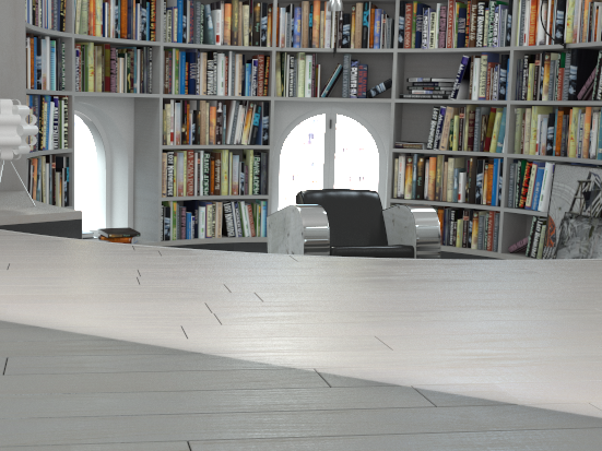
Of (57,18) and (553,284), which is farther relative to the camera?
(57,18)

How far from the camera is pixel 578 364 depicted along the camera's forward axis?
205 centimetres

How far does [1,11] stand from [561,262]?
3498 millimetres

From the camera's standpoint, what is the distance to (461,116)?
741 centimetres

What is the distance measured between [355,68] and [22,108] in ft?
11.8

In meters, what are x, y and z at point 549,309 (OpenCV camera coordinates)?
(0.65, 0.22, 2.61)

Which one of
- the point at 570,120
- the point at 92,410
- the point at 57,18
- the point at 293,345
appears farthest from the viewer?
the point at 570,120

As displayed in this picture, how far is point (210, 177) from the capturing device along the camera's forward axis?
755cm

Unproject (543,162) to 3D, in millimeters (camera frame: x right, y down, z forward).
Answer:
(1708, -447, 7068)

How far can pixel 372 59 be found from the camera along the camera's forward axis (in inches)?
310

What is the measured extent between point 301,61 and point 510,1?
161cm

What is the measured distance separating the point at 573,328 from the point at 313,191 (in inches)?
142

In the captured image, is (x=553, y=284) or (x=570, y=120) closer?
(x=553, y=284)

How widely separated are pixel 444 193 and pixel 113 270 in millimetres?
4870

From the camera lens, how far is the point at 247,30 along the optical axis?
7.48 metres

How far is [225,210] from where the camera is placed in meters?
7.60

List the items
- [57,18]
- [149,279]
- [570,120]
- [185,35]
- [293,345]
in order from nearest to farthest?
[293,345] → [149,279] → [57,18] → [570,120] → [185,35]

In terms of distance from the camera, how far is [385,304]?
8.53 ft

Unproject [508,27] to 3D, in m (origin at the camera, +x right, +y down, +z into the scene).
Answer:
(1.48, -1.42, 7.14)

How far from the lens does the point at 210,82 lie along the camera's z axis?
7452 mm

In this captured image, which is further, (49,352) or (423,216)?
(423,216)

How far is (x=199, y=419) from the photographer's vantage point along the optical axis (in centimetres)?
158

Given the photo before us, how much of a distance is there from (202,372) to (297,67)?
602 centimetres
